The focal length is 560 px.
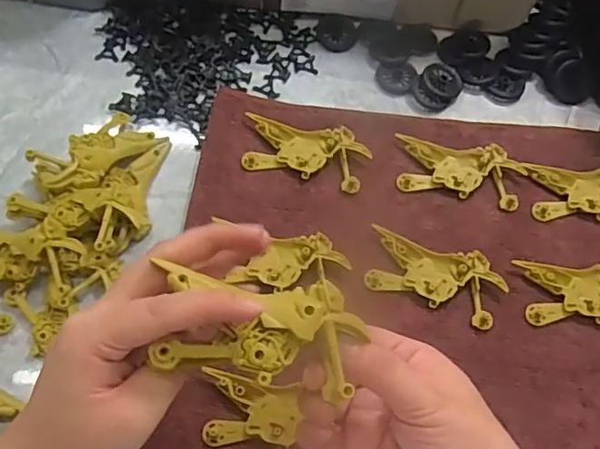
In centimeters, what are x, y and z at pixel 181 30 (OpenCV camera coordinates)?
(-10.7, -17.6, 51.4)

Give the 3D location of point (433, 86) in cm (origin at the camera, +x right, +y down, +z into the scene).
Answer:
(12.0, -12.4, 50.4)

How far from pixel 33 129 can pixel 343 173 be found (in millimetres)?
264

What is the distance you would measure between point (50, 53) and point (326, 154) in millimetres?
273

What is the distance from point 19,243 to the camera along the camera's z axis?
40.3 cm

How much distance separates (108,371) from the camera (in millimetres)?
241

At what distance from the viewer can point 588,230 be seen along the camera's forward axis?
451mm

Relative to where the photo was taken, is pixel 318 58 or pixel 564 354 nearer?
pixel 564 354

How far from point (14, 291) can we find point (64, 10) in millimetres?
282

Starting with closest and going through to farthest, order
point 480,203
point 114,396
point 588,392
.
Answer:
point 114,396, point 588,392, point 480,203

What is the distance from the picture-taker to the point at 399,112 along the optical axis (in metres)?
0.503

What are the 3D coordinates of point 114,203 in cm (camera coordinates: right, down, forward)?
(-13.4, -1.5, 40.6)

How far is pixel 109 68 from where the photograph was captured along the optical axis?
0.512 m

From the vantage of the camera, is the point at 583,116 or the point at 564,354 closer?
the point at 564,354

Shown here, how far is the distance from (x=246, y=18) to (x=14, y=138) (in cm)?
23.5

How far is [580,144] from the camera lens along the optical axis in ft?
1.596

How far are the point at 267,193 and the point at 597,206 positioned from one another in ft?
0.884

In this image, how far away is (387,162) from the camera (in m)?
0.466

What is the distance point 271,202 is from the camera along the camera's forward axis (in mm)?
451

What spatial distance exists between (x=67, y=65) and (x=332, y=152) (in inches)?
10.08

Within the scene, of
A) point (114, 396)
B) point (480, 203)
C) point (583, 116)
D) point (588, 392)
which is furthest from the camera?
point (583, 116)

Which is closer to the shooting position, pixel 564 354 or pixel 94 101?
pixel 564 354

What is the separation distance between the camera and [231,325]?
252 mm
